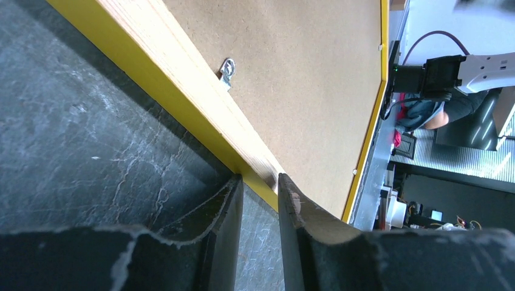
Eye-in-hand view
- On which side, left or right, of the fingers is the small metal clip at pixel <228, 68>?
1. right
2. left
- 2
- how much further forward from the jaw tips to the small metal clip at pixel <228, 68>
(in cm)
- 2.1 centimetres
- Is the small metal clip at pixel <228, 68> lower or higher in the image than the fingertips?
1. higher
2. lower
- 1
